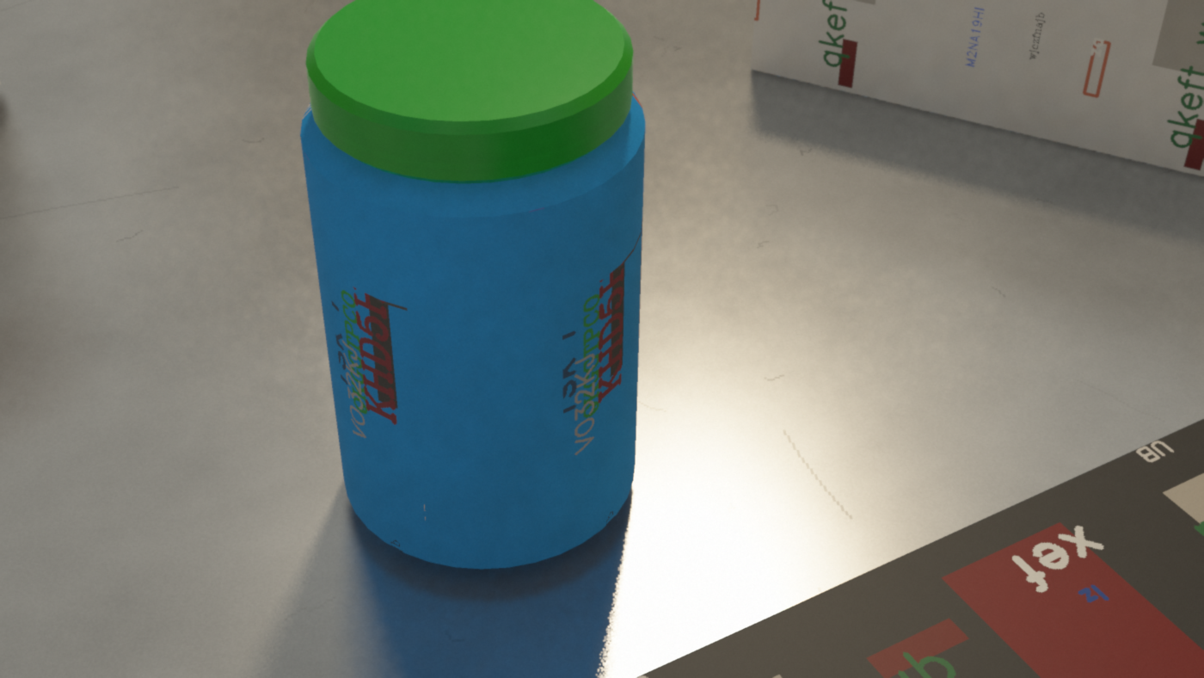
Please tell me whether the jar at (479, 268) or the spot at pixel (1168, 440) is farther from the camera.
spot at pixel (1168, 440)
Does the camera see the spot at pixel (1156, 156) at a greater distance than the spot at pixel (515, 124)? Return a boolean.
True
Please determine how far apart the spot at pixel (515, 124) and the jar at (479, 268) are. I need it in millimeters. Digits only.
34
Report the depth value at the spot at pixel (458, 135). I need it in millimeters. Digits only.
323
From where this photo was taken, how far away is the spot at pixel (1029, 262), in millimeters? Digits only.
512
Which is closest to the camera between the spot at pixel (116, 149) and the spot at pixel (699, 410)?
spot at pixel (699, 410)
How far are the spot at pixel (1029, 262) and the spot at pixel (1156, 156) from each other, in millimeters? Digits only.
81
Please determine how far apart the spot at pixel (458, 135) and the spot at pixel (116, 149) are. I need it in millimeters. Digits only.
278
